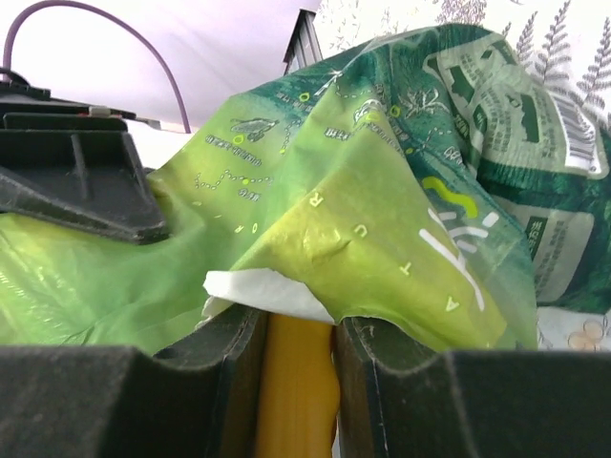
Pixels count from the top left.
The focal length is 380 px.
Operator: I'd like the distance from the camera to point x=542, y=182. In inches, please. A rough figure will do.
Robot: The depth is 6 in.
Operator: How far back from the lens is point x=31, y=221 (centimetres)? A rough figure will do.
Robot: 14 cm, roughly.
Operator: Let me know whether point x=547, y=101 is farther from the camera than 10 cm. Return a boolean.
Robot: True
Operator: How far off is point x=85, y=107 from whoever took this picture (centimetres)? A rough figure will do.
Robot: 19 cm from the camera.
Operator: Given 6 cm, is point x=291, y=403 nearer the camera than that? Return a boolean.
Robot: False
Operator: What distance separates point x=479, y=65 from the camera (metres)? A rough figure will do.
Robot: Around 0.17 m.
